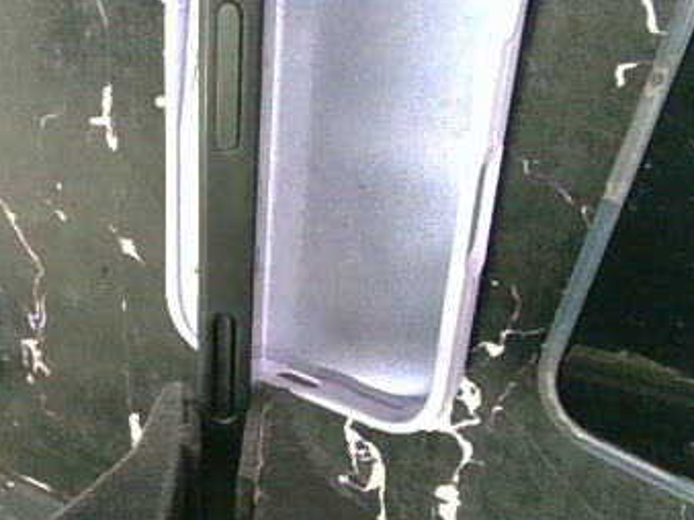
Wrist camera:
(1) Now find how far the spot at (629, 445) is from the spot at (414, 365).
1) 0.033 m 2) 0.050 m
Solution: 2
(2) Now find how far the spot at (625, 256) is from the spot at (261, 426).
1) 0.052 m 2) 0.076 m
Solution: 2
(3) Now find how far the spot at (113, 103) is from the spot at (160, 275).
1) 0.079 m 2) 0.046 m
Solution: 2
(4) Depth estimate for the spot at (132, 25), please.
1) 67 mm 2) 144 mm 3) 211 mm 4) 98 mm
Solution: 3
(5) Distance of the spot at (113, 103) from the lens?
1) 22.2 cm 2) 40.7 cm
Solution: 1
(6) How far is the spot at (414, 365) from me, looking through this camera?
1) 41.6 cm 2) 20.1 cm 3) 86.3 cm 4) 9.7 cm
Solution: 2
